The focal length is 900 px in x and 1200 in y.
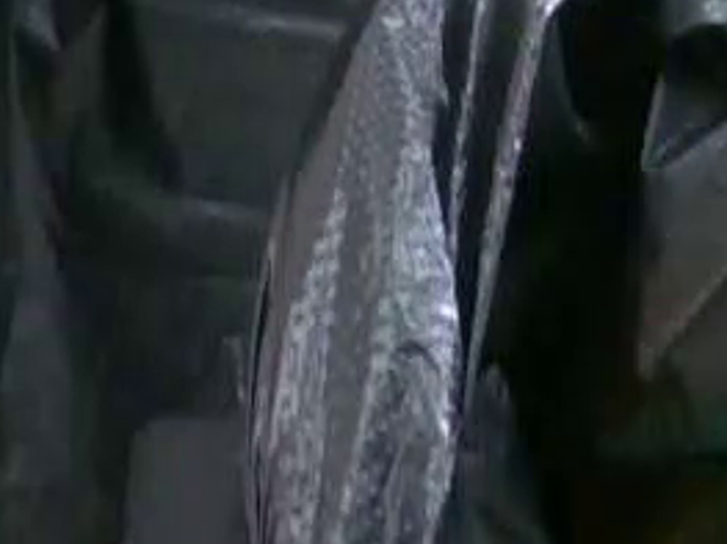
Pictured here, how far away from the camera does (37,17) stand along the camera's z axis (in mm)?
343

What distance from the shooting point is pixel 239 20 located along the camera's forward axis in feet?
1.196

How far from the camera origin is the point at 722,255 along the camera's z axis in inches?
5.84

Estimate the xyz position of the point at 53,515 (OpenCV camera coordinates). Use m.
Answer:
(-0.126, 0.074, 0.348)

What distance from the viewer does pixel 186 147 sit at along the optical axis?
0.364 metres

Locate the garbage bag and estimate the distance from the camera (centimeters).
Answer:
(700, 144), 15.1 centimeters

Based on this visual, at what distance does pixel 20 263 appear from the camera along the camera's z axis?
0.344 metres

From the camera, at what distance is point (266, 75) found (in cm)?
37.2

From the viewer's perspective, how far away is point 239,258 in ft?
1.233

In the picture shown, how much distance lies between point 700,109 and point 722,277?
0.78 inches

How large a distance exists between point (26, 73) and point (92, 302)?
0.241 ft

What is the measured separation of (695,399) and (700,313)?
11 millimetres

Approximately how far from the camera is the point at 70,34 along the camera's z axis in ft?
1.139

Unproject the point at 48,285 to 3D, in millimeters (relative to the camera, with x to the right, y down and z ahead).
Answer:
(-128, 3, 353)
